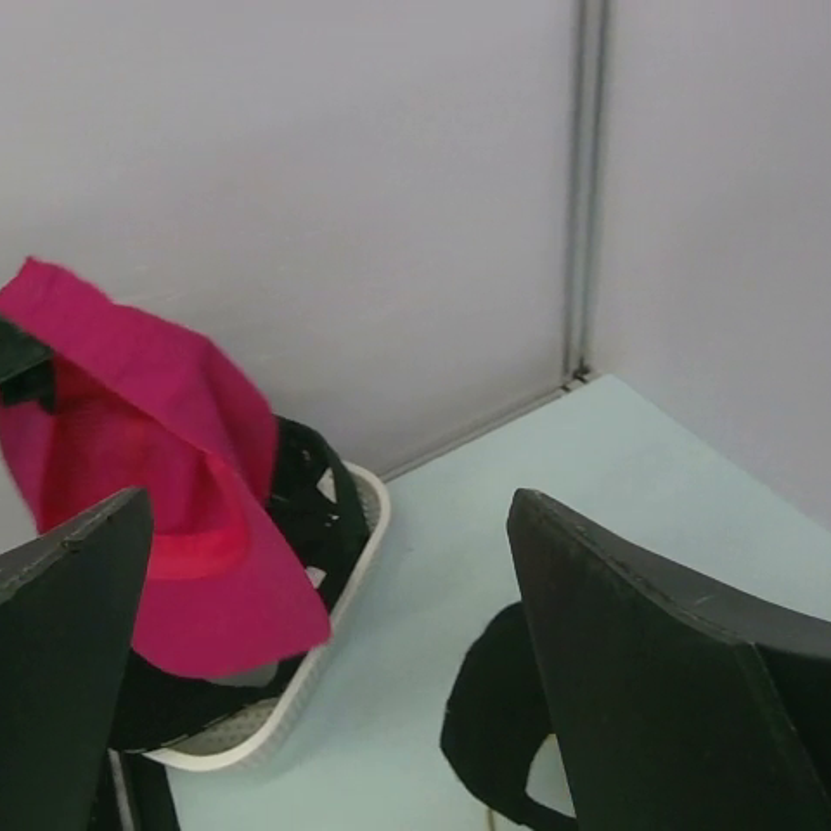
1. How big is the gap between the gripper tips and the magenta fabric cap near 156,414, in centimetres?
21.0cm from the fingertips.
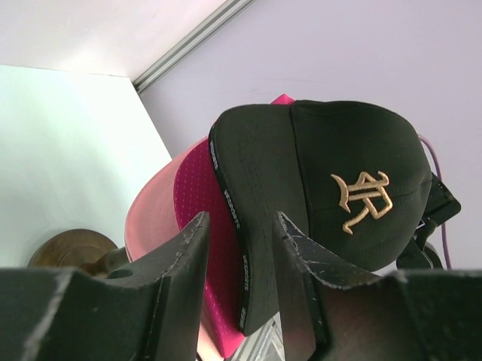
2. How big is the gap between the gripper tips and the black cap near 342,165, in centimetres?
12.1cm from the fingertips.
